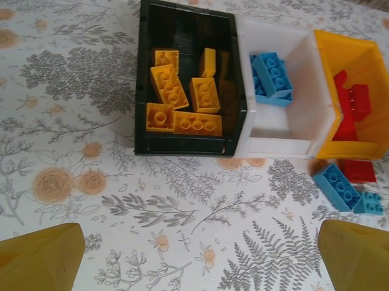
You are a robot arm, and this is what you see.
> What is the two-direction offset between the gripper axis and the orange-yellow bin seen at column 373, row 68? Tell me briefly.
Translate 10.6 inches to the right and 0.9 inches up.
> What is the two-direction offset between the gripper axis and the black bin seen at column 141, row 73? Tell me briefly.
Translate 2.3 inches to the left and 1.3 inches up.
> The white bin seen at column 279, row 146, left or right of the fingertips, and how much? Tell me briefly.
I'd say 4.1 inches to the right.
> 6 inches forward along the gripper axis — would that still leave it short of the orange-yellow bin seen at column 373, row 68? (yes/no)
Yes
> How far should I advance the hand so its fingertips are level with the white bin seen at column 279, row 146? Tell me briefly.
Roughly 8.0 inches ahead of the tips.
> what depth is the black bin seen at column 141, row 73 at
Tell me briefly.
9.6 inches from the camera.
